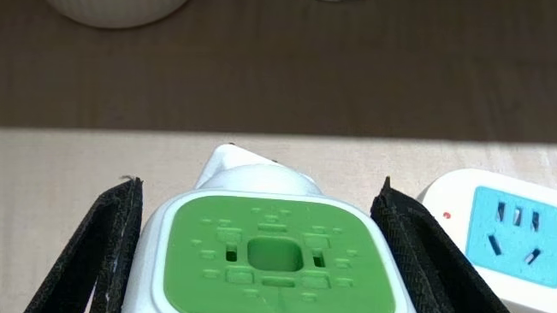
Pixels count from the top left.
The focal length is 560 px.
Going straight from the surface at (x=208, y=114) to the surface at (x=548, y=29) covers 182 mm.
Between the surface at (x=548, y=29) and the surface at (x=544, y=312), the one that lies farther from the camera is the surface at (x=548, y=29).
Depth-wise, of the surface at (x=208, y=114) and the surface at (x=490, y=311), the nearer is the surface at (x=490, y=311).
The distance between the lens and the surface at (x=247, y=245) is 79 mm.
